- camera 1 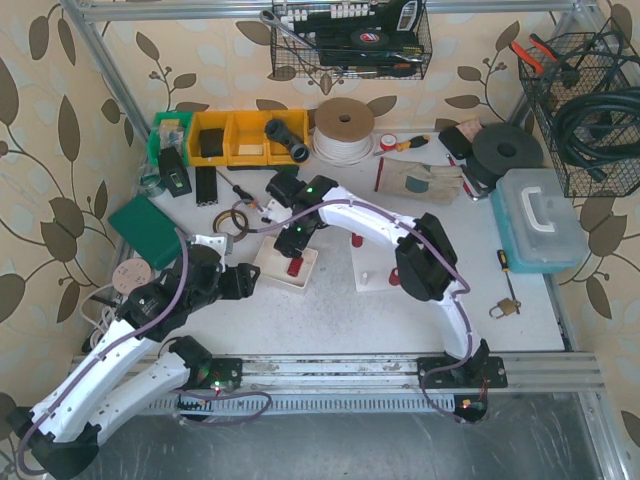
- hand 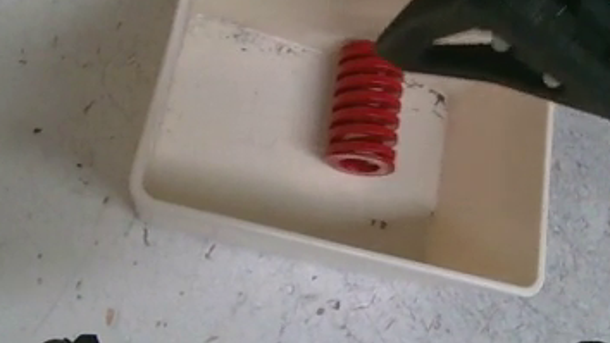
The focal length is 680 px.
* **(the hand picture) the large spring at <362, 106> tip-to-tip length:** 0.057 m
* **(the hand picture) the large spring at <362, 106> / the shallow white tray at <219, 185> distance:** 0.067 m
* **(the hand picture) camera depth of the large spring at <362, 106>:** 0.277 m
